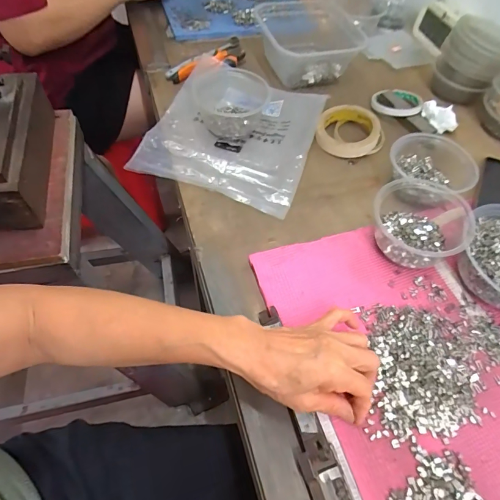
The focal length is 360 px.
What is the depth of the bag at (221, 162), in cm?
56.6
